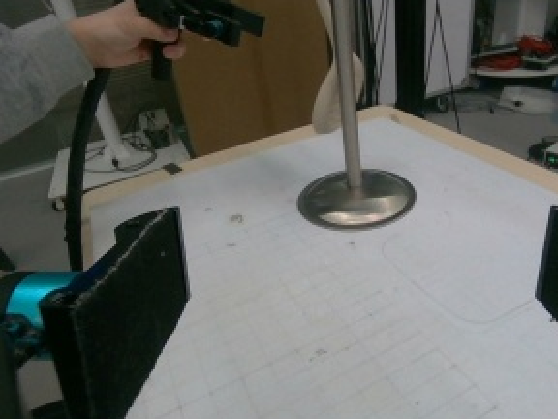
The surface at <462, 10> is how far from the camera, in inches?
94.9 inches
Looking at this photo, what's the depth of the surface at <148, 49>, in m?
0.504 meters
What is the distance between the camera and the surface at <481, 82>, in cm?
303.2 centimeters
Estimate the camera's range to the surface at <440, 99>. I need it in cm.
277.3 centimeters
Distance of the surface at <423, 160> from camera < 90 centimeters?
yes
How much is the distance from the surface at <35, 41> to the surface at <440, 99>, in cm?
274.9 centimeters
